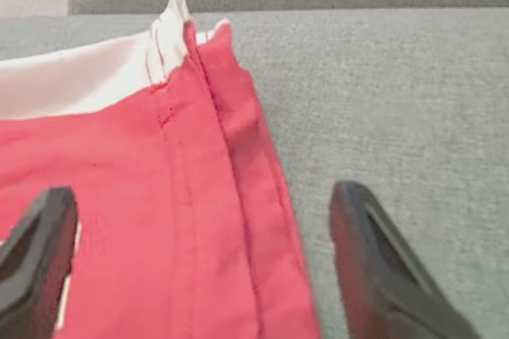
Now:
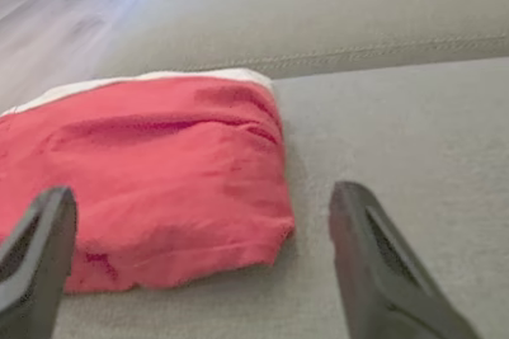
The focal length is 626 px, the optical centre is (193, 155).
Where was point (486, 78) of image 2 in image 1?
out of view
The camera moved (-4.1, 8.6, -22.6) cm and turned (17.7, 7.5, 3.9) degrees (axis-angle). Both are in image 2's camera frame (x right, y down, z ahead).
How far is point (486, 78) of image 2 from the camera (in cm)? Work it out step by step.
In image 1: out of view, so can't triangulate
Estimated depth: about 40.8 cm
